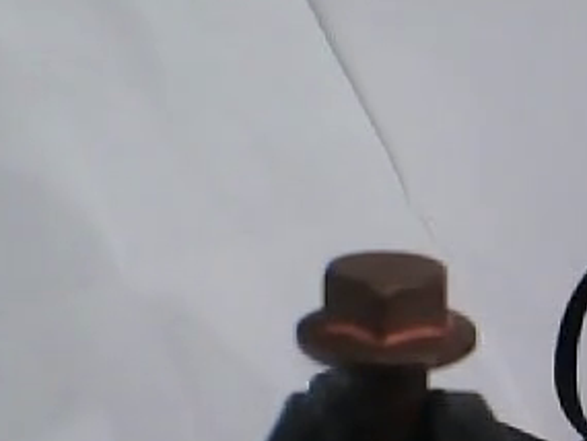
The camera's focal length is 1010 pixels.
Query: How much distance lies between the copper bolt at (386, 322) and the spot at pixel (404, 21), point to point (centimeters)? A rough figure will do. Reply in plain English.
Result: About 77 centimetres apart.
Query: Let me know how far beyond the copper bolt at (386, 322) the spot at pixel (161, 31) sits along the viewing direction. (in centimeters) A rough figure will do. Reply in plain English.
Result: That's about 60 centimetres.
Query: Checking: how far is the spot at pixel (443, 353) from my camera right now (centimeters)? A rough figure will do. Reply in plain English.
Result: Approximately 11 centimetres.
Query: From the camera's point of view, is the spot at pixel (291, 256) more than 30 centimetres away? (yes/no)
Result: Yes
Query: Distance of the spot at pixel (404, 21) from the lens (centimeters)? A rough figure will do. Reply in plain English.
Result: 85 centimetres.
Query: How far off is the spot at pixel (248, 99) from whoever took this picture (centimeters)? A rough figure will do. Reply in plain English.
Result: I'd estimate 75 centimetres.
